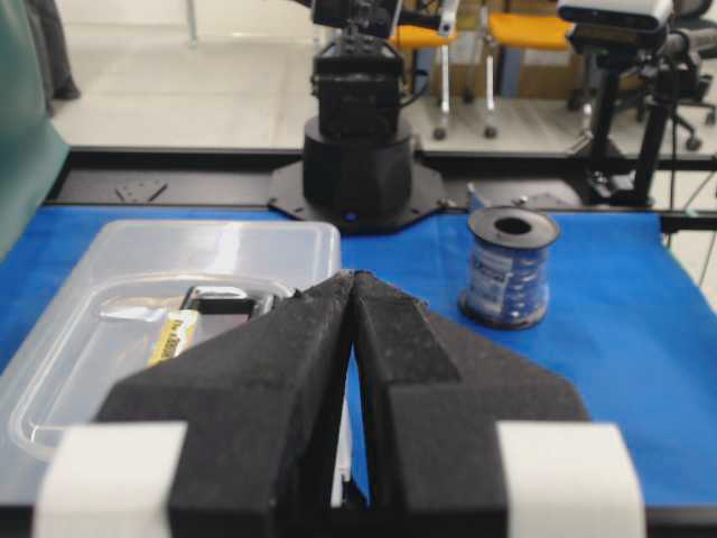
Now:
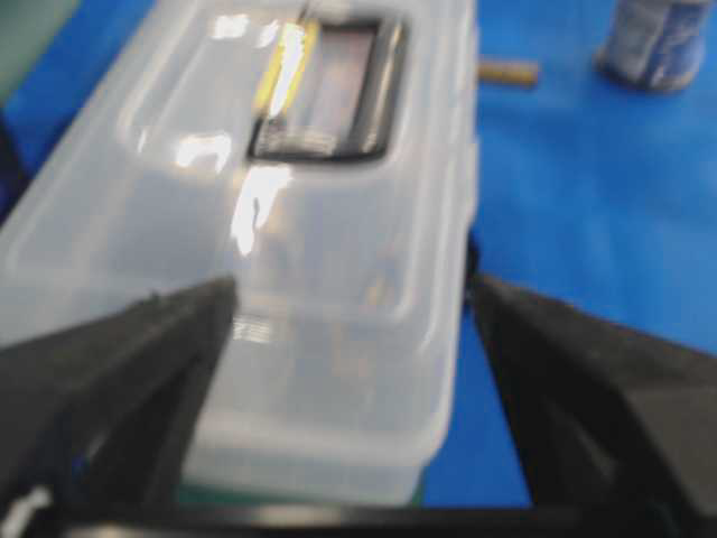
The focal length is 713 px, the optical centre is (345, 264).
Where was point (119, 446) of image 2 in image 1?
on the gripper
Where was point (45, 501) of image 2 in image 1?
on the gripper
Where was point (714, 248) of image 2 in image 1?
hidden
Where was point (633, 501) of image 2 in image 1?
on the gripper
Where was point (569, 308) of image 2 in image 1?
on the gripper
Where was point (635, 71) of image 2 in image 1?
[495, 312]
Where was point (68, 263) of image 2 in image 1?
out of view
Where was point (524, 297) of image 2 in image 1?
on the gripper
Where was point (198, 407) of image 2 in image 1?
on the gripper
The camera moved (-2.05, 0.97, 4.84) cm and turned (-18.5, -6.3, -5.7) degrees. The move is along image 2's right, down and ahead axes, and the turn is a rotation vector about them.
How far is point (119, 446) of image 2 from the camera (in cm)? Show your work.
In image 1: it moves with the camera, so can't triangulate
Depth by eye ≈ 13.0 cm
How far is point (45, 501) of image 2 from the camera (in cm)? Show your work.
In image 1: it moves with the camera, so can't triangulate
Depth by eye ≈ 8.7 cm
